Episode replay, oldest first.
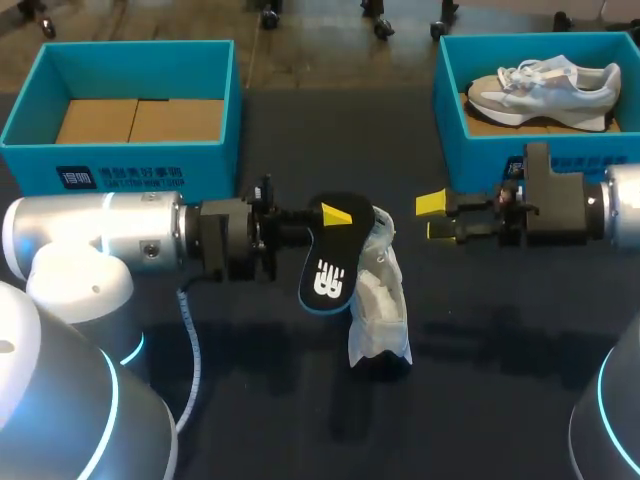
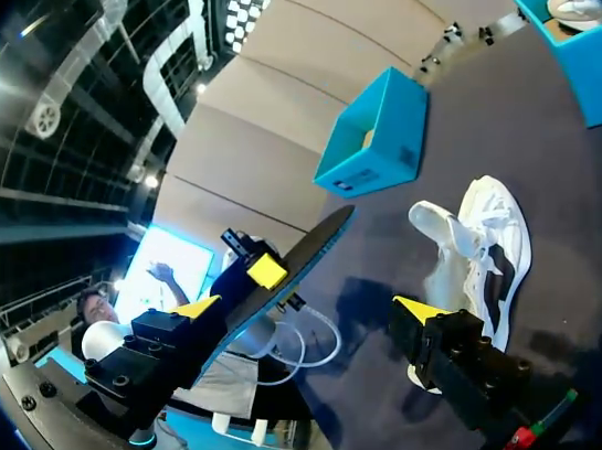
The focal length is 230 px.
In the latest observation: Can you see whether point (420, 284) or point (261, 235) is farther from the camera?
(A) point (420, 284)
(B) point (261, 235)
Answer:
(B)
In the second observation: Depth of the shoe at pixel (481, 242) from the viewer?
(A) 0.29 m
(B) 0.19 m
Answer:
(B)
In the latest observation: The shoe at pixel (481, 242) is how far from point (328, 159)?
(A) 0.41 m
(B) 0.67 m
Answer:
(B)
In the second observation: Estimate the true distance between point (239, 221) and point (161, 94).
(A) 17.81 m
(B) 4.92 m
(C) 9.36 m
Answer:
(B)
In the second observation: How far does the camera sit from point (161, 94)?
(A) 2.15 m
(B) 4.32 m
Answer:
(B)
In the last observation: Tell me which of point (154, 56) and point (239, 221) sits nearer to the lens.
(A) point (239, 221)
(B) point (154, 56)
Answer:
(A)
